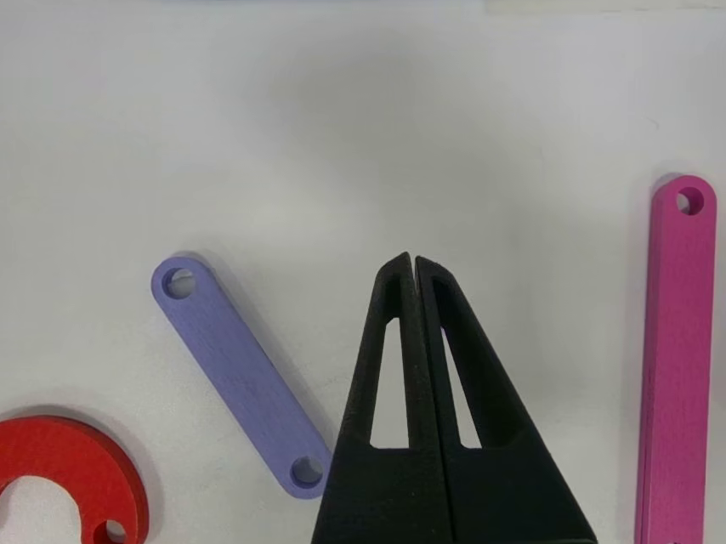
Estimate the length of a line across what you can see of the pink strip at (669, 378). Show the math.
True size ≈ 2.0 cm
Edge pixels: (642, 377), (710, 380)
Size in pixels = sqrt((710 - 642)^2 + (380 - 377)^2) = 68 px
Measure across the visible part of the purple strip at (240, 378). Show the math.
True size ≈ 1.9 cm
Edge pixels: (218, 394), (270, 359)
Size in pixels = sqrt((270 - 218)^2 + (394 - 359)^2) = 63 px
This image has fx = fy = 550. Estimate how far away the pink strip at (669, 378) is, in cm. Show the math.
Distance from the camera = focal length * true size / size in pixels = 550 * 2.0 / 68 = 16.2 cm
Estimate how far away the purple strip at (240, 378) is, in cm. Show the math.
Distance from the camera = focal length * true size / size in pixels = 550 * 1.9 / 63 = 16.6 cm
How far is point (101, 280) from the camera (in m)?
0.180
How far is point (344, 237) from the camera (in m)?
0.181
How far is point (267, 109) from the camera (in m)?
0.184
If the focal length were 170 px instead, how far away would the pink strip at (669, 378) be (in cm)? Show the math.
Distance from the camera = focal length * true size / size in pixels = 170 * 2.0 / 68 = 5.0 cm
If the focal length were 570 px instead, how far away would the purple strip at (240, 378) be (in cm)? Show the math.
Distance from the camera = focal length * true size / size in pixels = 570 * 1.9 / 63 = 17.2 cm
